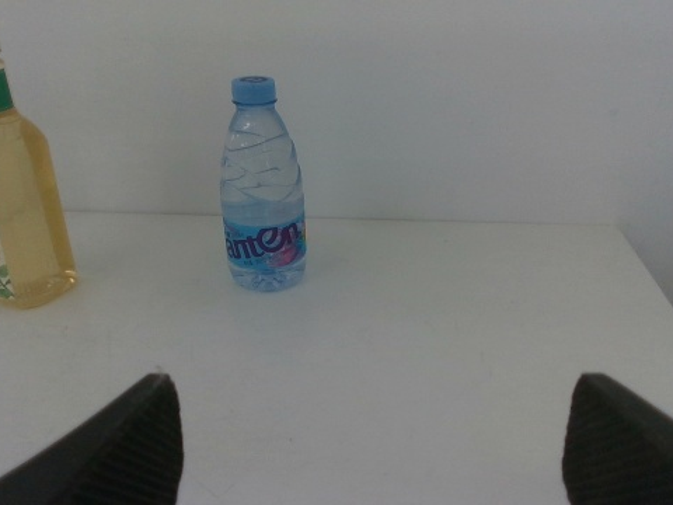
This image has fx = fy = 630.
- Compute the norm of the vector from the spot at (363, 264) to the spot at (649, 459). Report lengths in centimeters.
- That's roughly 47.4cm.
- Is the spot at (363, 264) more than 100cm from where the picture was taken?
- no
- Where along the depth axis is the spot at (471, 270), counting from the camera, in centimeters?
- I'd estimate 55.4cm.
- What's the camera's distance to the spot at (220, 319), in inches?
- 19.0in or so.
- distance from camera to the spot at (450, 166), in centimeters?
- It's roughly 61.8cm from the lens.
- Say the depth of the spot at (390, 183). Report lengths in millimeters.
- Maybe 631mm.
